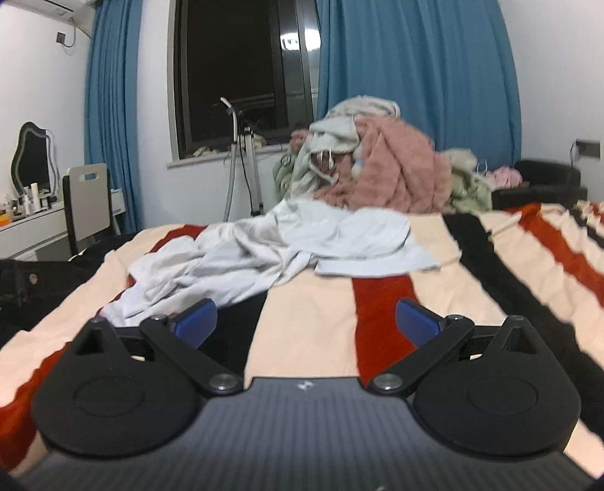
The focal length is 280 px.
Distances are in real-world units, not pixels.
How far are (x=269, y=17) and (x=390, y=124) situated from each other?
1.263 meters

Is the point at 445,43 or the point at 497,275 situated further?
the point at 445,43

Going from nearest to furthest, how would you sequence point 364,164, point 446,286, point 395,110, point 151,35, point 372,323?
point 372,323
point 446,286
point 364,164
point 395,110
point 151,35

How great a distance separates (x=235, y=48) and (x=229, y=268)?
1.810 metres

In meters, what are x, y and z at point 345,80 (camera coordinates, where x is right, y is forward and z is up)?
(0.230, 1.469, 0.908)

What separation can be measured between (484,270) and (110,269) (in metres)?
0.658

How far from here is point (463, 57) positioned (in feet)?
4.439

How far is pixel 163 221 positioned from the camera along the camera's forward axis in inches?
70.59

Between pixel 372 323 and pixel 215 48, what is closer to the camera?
pixel 372 323

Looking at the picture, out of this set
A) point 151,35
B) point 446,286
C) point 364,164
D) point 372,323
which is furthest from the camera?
point 151,35

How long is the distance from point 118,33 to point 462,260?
93.77 inches

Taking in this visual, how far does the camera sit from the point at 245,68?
1.626 m

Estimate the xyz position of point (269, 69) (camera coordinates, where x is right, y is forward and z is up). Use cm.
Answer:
(-24.8, 163.3, 109.8)

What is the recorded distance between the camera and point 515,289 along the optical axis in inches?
12.54

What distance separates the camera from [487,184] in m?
1.098

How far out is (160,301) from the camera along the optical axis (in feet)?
1.077

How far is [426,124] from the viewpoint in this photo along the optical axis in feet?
4.970

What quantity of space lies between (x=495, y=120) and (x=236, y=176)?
1.723 metres

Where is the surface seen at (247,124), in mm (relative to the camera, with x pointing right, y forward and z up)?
(-301, 1314, 552)

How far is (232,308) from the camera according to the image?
1.062ft

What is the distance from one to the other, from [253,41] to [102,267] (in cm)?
178.1

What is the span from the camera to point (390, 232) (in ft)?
1.619

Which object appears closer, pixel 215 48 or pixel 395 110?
pixel 395 110
